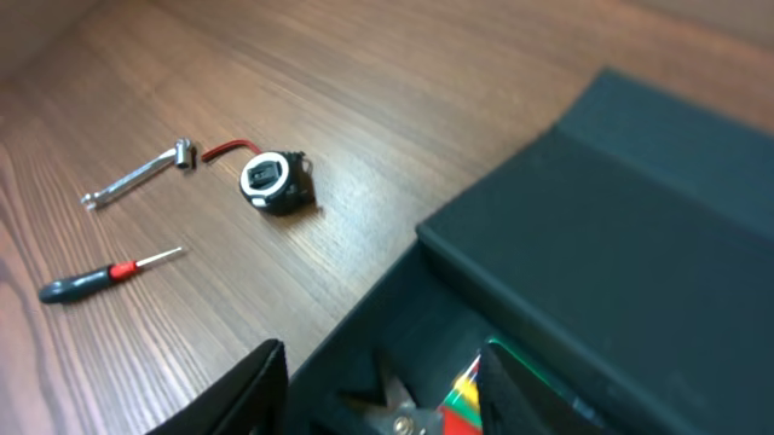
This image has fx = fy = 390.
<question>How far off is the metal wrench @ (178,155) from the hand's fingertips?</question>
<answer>0.387 metres.</answer>
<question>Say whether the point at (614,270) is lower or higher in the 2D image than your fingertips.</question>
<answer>Higher.</answer>
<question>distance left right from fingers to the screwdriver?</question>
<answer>0.292 metres to the left.</answer>
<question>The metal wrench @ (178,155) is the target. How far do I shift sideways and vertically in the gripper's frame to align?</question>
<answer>0.214 metres to the left, 0.039 metres down.</answer>
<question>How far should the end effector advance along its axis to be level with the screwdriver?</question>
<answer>0.226 metres.</answer>
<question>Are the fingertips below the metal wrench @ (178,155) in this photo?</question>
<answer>Yes.</answer>
